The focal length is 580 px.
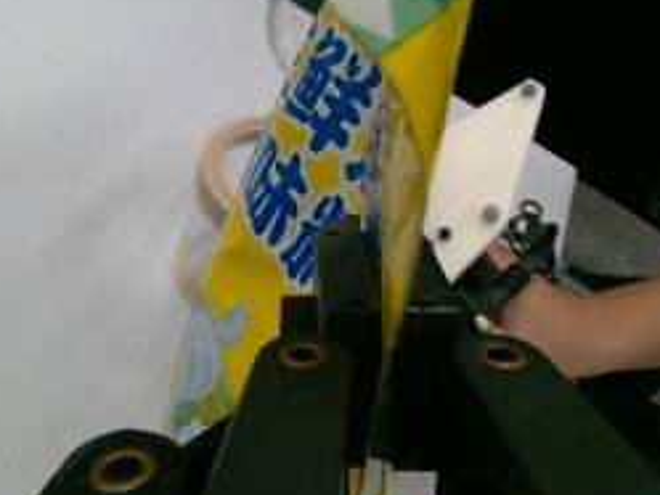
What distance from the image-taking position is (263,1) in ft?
1.717

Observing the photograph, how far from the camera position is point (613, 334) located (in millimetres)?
314

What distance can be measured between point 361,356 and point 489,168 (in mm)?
145

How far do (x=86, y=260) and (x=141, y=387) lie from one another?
0.082 metres

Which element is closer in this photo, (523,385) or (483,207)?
(523,385)

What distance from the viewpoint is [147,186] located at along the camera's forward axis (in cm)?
36.2

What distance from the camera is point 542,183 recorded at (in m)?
0.511

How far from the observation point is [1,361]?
27.1 cm

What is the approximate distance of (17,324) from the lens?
0.932 ft

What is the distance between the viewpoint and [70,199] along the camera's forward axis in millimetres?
336

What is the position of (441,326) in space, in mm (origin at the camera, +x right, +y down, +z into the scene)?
(16, 11, 81)

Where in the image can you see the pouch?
(330, 178)

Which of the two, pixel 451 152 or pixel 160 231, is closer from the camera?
pixel 451 152

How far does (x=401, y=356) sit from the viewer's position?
0.270ft

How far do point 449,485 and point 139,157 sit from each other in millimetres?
337

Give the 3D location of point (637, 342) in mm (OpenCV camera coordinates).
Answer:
(168, 52, 320)

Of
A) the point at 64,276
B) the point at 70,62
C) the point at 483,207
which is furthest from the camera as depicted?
the point at 70,62

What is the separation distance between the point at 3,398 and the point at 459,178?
22.8cm
